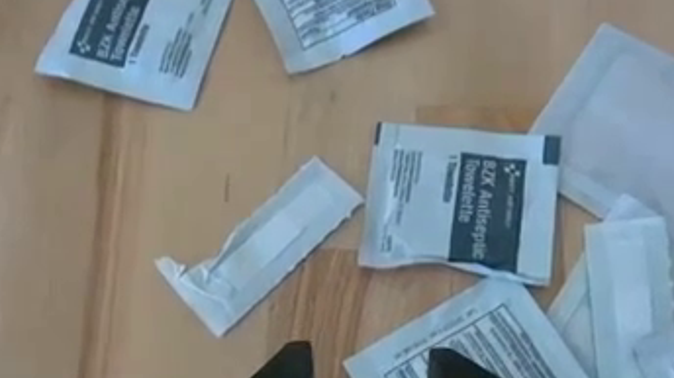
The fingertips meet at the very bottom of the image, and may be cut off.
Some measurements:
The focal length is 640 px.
Where is the pale narrow packet at column 228, row 283 left-right relative to the gripper fingers, and how far, in metres? Tell me briefly.

0.038 m left or so.

